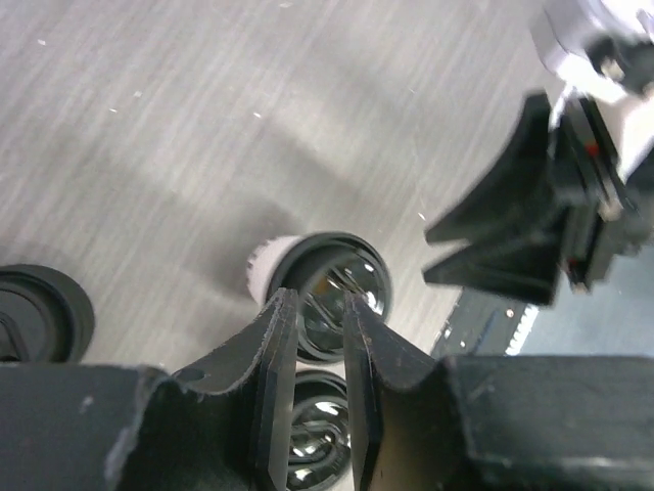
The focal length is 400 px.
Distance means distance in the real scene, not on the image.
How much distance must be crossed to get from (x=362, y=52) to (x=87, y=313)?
318 mm

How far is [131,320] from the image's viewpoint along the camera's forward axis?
313mm

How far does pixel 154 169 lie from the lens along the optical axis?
12.14 inches

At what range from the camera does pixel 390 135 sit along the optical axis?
0.394 meters

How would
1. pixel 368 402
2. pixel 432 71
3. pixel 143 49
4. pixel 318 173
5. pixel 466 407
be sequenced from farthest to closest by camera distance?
pixel 432 71 → pixel 318 173 → pixel 143 49 → pixel 368 402 → pixel 466 407

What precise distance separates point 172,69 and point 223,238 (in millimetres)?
137

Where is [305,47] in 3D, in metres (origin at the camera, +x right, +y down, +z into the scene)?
(-0.020, -0.174, 0.348)

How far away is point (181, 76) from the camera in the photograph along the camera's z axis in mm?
309

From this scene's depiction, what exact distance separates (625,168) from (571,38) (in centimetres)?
7.8

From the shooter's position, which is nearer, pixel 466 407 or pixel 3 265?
pixel 466 407

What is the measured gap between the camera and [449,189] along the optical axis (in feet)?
1.418

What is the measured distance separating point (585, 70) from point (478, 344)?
0.375 metres

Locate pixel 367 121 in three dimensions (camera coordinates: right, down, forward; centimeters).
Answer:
(3.7, -12.0, 38.1)

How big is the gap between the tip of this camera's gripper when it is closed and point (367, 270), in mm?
113

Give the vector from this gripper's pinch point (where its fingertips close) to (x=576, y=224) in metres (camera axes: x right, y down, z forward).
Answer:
(0.123, -0.029, 0.042)

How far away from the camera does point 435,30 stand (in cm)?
40.3

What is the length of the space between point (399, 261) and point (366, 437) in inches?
13.68

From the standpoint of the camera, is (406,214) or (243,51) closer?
(243,51)

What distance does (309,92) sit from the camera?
35.4 centimetres

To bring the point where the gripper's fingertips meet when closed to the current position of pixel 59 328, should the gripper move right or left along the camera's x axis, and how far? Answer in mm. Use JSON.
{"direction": "left", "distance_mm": 167}

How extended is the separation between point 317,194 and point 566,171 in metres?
0.220

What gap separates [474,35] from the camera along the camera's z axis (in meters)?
0.425

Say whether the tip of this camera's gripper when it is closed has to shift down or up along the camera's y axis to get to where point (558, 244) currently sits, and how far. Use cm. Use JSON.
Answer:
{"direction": "up", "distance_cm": 2.0}

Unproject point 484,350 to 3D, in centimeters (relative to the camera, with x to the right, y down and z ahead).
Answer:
(18.8, 12.3, 47.8)

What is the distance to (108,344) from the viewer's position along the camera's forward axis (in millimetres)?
308

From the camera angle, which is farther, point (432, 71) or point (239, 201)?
point (432, 71)

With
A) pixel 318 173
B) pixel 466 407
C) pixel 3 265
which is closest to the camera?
pixel 466 407
